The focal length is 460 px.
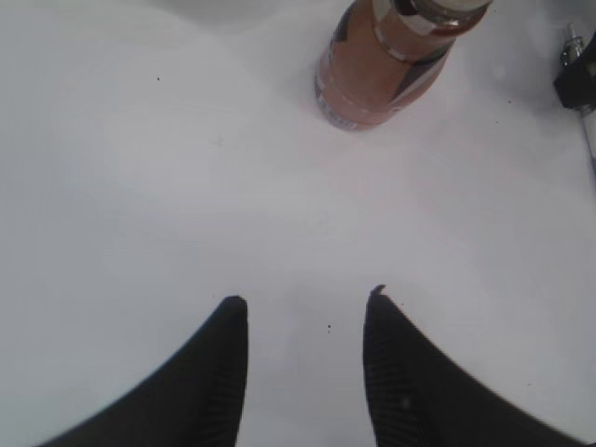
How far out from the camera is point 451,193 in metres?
0.309

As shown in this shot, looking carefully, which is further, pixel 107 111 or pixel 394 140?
pixel 394 140

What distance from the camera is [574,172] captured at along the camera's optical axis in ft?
1.048

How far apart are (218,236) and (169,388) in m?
0.216

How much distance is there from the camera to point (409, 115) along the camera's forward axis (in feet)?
1.007

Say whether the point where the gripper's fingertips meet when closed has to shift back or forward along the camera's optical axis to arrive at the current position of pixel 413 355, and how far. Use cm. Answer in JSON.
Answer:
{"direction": "back", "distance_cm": 3.3}

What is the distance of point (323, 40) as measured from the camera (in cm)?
30.1

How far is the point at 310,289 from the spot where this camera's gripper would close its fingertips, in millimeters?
177

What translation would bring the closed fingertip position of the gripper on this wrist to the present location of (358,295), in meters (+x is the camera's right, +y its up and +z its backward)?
(0.037, -0.026, -0.180)

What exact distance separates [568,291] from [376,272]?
0.135 meters

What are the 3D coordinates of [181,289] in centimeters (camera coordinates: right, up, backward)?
(-7.3, -5.1, -28.7)

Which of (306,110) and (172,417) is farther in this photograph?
(306,110)

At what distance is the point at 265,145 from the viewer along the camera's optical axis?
0.295 meters

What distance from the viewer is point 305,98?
29.9 cm

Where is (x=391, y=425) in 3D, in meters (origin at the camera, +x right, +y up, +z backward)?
(0.019, -0.044, -0.093)

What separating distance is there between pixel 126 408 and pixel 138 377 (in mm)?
235

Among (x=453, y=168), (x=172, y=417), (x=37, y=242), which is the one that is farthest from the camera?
(x=453, y=168)

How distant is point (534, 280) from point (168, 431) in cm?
30.8

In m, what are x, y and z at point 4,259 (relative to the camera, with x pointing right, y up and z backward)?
(-0.175, -0.030, -0.275)

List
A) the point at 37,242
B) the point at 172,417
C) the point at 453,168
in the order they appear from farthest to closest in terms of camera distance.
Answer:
the point at 453,168 → the point at 37,242 → the point at 172,417

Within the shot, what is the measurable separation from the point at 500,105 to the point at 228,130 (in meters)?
0.185

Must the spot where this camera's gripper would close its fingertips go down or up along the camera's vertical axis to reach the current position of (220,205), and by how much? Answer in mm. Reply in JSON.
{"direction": "up", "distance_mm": 34}

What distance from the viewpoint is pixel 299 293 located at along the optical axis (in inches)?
11.64

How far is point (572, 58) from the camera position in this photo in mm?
314

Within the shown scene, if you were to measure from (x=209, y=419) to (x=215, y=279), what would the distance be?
0.711 ft

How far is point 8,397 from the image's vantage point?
0.274 metres

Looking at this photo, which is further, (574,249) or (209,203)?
(574,249)
